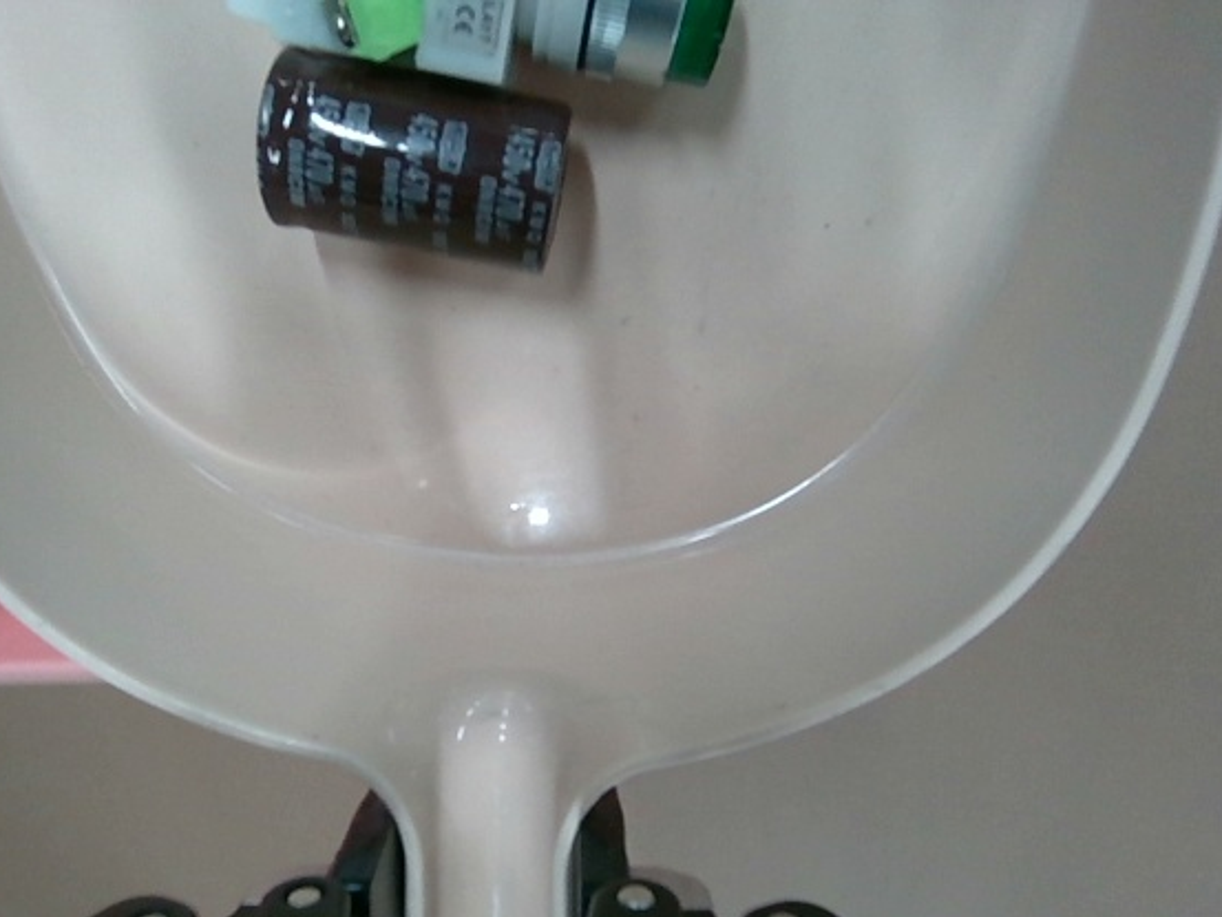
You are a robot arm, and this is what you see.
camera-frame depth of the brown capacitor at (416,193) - 15.5 centimetres
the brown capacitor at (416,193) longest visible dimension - 5.5 centimetres
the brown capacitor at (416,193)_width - 2.9 centimetres
